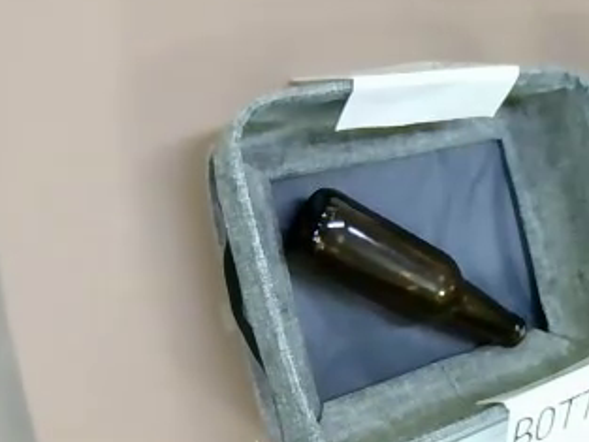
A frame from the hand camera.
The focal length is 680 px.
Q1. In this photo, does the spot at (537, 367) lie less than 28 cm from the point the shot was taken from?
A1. nope

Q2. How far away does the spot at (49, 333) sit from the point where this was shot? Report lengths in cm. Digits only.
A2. 41.5

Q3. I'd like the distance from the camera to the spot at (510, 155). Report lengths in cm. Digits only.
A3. 54.3

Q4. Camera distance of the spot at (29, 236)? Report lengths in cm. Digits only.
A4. 41.8

